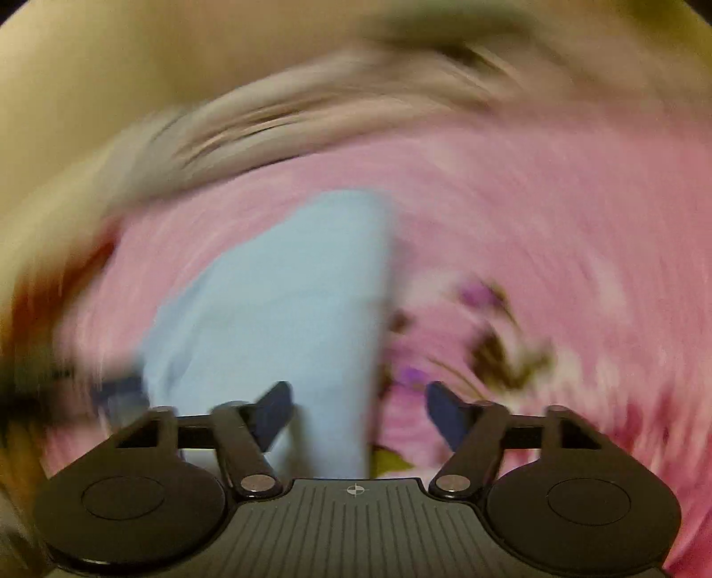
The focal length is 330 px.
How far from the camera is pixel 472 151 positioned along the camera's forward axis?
48.4 centimetres

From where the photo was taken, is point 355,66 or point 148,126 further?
point 148,126

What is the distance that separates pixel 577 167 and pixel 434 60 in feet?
1.220

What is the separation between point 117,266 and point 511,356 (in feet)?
2.621

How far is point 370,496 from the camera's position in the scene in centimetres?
5.5

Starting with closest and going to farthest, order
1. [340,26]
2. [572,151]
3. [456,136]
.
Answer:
[572,151] → [456,136] → [340,26]

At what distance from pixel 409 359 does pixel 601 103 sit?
2.191 ft

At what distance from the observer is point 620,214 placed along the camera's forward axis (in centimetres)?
28.5

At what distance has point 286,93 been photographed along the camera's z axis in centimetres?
62.4

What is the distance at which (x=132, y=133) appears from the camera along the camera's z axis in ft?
3.097

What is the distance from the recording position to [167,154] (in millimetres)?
766

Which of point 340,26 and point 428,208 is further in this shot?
point 340,26

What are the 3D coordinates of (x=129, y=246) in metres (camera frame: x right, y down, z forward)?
(-0.580, -0.159, 0.703)

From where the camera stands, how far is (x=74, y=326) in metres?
0.501

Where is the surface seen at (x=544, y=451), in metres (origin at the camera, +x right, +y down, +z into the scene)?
(0.044, 0.033, 0.063)

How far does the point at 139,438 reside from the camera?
0.225ft

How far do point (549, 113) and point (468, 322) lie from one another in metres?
0.536

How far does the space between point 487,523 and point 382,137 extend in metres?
0.682

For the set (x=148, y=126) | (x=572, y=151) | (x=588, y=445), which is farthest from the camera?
(x=148, y=126)

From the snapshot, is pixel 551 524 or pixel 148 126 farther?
pixel 148 126

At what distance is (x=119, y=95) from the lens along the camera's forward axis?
989 mm

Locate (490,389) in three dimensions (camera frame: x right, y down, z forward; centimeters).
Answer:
(9.3, 5.6, 20.8)

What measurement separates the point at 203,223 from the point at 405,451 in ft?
1.905
